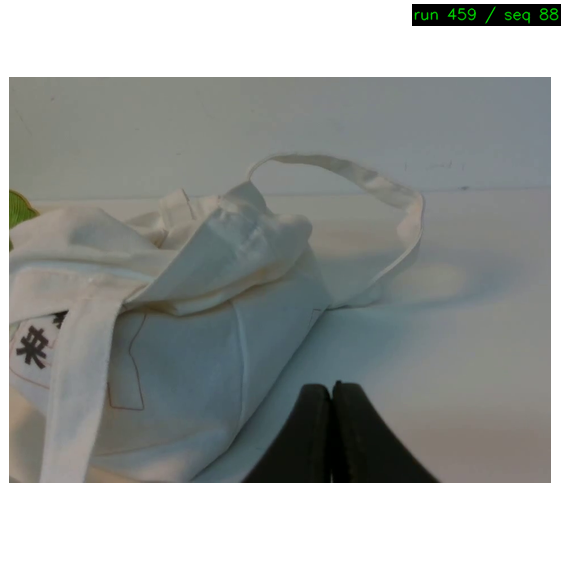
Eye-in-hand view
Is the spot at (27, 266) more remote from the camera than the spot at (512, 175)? No.
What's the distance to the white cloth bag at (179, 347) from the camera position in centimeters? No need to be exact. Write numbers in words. Twenty-five centimetres.
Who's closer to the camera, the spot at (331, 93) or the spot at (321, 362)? The spot at (321, 362).
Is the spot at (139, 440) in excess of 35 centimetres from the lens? No.
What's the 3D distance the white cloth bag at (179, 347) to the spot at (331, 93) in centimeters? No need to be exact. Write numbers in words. Thirty-six centimetres.
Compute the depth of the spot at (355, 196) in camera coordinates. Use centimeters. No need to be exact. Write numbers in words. Fifty-seven centimetres.
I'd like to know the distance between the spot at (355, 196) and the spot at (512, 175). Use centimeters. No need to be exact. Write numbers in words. Eighteen centimetres.
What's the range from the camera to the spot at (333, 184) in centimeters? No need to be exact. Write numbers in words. Fifty-nine centimetres.
